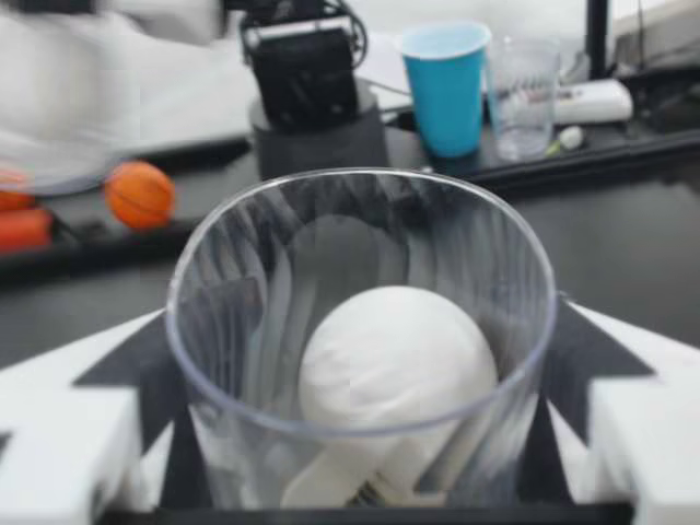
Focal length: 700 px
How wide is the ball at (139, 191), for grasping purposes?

6.1 centimeters.

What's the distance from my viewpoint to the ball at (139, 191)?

64.6 centimeters.

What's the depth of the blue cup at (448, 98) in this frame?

66.8 centimeters.

